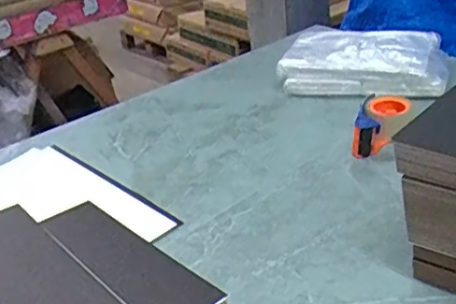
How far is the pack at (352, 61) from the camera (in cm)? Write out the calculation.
Edge pixels: (276, 64), (449, 68)
True size ≈ 36.6 cm
Apparent size = √((449 − 276)² + (68 − 64)²) = 173 px
Focal length ≈ 570 px
Distance from the camera = focal length × true size ÷ apparent size = 570 × 36.6 ÷ 173 = 120.6 cm
